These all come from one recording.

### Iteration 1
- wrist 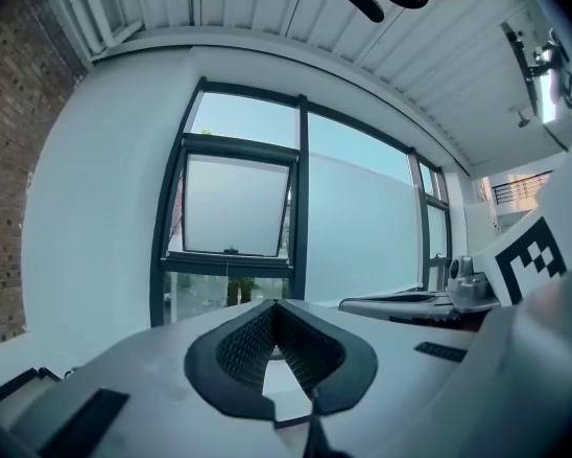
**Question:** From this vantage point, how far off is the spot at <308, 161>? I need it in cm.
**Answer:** 111.2

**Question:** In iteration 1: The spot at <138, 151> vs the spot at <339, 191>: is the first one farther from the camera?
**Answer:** No


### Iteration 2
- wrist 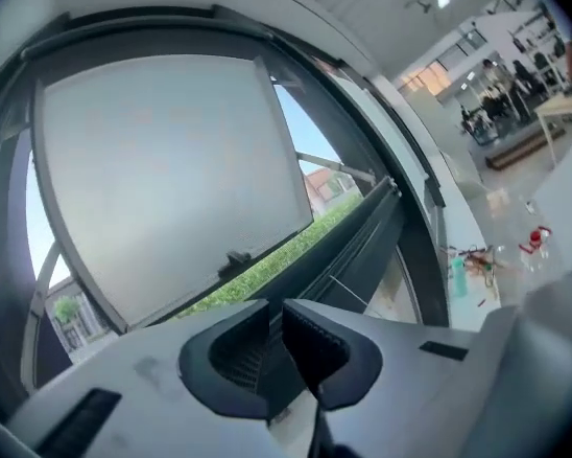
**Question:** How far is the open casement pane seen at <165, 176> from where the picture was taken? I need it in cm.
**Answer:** 33.2

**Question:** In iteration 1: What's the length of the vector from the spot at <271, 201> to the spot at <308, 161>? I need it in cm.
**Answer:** 41.7


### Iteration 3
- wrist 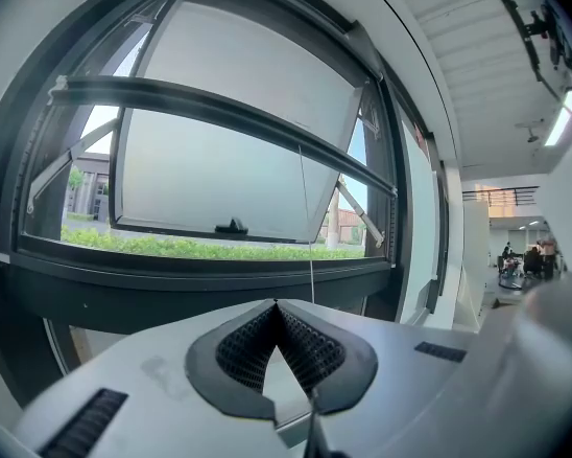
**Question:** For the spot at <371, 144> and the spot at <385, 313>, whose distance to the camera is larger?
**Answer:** spot at <371, 144>

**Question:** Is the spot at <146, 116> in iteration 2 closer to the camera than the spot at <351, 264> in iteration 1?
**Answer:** Yes

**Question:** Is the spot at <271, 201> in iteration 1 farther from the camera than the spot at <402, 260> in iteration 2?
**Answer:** Yes

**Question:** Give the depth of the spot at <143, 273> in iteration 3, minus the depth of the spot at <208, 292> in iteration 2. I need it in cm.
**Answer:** -28.6

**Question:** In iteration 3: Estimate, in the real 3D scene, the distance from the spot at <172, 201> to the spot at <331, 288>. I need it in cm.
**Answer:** 48.9

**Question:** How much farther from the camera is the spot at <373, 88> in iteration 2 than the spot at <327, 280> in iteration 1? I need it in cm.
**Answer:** 26.2

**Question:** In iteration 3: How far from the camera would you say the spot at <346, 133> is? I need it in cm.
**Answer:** 60.1

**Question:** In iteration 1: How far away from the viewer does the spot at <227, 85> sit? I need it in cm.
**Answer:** 102.5

